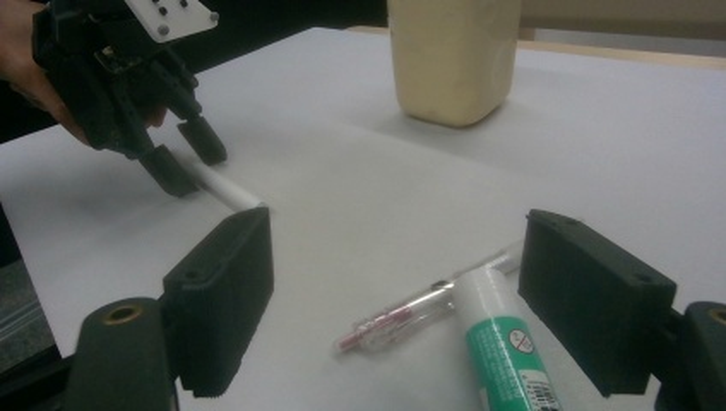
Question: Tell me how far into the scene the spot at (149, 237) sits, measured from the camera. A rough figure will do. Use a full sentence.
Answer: The spot at (149, 237) sits 26 cm from the camera.

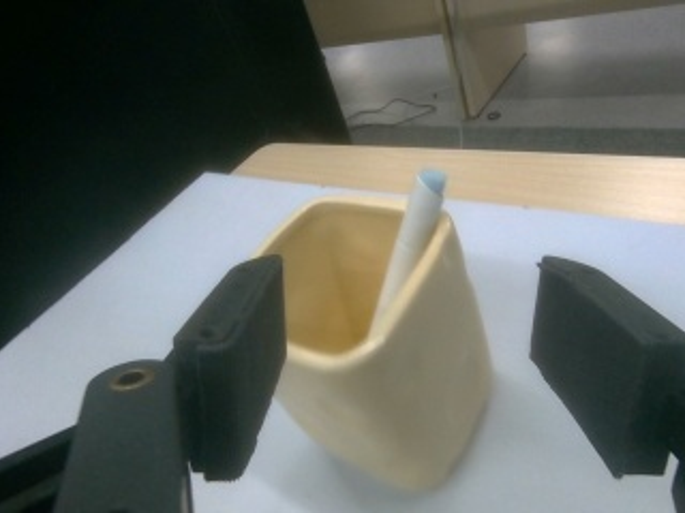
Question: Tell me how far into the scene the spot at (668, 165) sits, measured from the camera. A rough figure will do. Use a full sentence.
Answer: The spot at (668, 165) sits 34 cm from the camera.

